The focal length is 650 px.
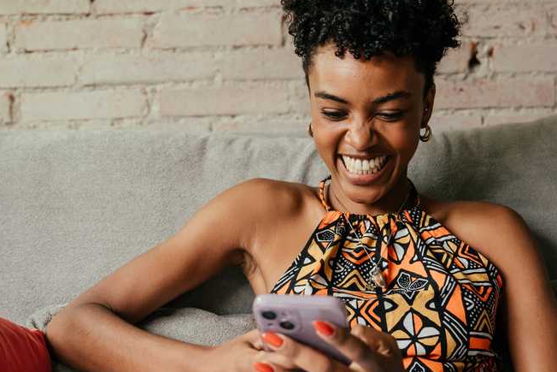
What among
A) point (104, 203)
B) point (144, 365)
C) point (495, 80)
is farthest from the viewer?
point (495, 80)

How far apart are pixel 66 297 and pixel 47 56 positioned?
0.76 metres

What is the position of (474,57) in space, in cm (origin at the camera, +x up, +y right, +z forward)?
(34, 52, 169)

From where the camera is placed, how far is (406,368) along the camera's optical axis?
99 cm

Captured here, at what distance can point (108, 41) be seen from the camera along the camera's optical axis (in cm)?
172

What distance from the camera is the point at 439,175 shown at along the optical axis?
1.34 meters

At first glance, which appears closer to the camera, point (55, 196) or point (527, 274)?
point (527, 274)

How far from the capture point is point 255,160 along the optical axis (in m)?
1.36

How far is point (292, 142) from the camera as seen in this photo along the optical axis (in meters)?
1.40

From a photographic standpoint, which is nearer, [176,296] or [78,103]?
[176,296]

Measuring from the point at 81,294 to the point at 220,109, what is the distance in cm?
73

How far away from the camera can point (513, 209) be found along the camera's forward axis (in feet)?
4.21

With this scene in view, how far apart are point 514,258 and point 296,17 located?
0.57 metres

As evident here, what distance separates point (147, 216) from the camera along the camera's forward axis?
4.26 ft

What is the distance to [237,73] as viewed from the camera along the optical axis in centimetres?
172

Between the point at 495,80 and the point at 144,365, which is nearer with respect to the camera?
the point at 144,365

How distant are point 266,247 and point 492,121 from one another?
837 mm

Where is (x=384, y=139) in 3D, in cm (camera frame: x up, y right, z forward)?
(8, 18, 108)

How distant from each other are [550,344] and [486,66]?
0.89 m

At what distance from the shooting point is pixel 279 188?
1216mm

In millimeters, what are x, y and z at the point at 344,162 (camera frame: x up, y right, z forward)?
(40, 114, 1114)

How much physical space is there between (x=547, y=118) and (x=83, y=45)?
1.17m

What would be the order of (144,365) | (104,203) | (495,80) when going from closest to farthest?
(144,365) < (104,203) < (495,80)
